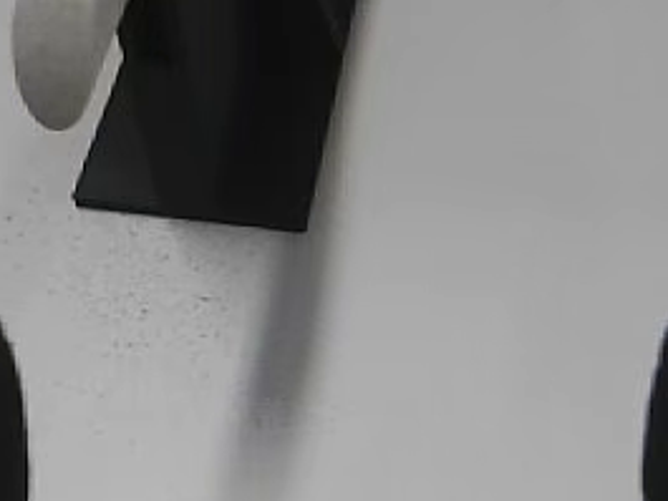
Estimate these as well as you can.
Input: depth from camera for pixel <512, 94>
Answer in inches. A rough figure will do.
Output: In this image, the depth of pixel <512, 94> is roughly 17 inches.
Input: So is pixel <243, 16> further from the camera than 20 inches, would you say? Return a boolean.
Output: false
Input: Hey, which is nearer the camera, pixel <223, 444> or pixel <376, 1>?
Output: Between pixel <223, 444> and pixel <376, 1>, the one that comes first in depth is pixel <223, 444>.
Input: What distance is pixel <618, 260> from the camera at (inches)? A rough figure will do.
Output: Pixel <618, 260> lies at roughly 15 inches from the camera.
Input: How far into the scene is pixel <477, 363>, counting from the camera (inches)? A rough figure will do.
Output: The depth of pixel <477, 363> is 15 inches.
